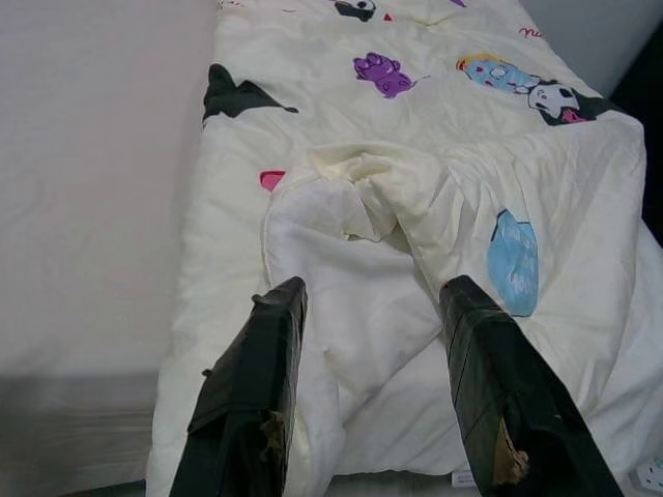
how far between pixel (510, 269) and pixel (283, 110)
I need it in inches. Reply in plain English.

That's roughly 12.6 inches.

Depth to pixel (510, 269), please. I need it in inches. Reply in plain English.

Close to 13.1 inches.

I'd like to know which is nearer the camera: pixel (297, 449) or pixel (97, 341). Reply in plain English.

The closer one is pixel (297, 449).

nearer the camera? pixel (385, 202) or pixel (124, 156)
Reply in plain English.

Closer: pixel (385, 202)

Where along the depth axis is pixel (283, 110), counting from the camera (inches)? Reply in plain English.

19.8 inches from the camera.

